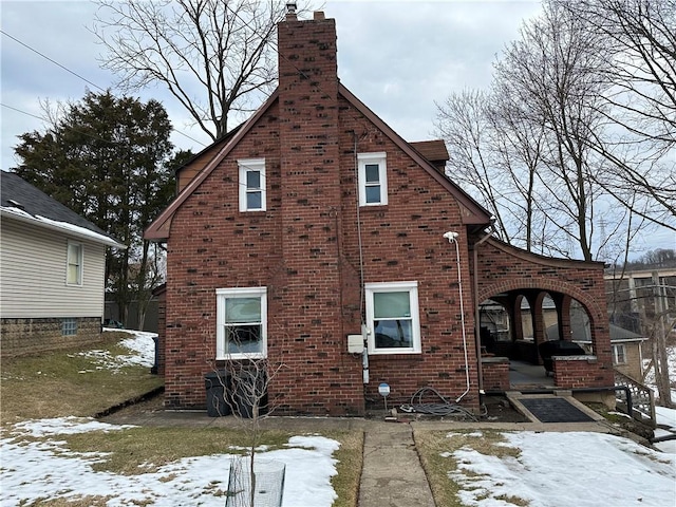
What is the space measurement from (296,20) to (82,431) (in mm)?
9069

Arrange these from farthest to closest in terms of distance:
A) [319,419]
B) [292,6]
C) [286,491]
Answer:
[292,6], [319,419], [286,491]

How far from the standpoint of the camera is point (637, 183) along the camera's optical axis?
1348cm

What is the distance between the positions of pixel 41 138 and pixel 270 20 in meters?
16.5

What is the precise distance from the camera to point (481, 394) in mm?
10141

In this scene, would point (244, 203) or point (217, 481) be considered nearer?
point (217, 481)

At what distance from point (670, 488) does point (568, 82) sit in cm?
1513

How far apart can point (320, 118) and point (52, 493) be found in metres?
7.68

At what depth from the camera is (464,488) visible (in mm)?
5344

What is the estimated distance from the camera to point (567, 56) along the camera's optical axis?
17156 mm

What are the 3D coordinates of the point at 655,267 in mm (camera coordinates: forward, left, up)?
(33906, -22851, -1027)

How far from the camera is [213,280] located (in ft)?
32.8

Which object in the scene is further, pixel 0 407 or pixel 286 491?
pixel 0 407

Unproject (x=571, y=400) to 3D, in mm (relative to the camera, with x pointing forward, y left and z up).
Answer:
(10023, -4979, -3136)

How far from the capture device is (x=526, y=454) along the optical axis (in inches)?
257

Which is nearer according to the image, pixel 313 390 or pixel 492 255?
pixel 313 390

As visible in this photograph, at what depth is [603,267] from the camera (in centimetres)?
1115

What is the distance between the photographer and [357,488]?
539 centimetres

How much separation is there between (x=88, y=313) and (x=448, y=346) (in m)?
13.8

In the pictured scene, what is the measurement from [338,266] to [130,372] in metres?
8.61

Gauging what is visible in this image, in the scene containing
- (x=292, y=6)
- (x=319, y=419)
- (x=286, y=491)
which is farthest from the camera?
(x=292, y=6)

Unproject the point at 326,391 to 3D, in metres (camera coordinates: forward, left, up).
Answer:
(9.09, 0.21, -2.66)

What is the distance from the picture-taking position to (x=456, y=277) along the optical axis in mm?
9656
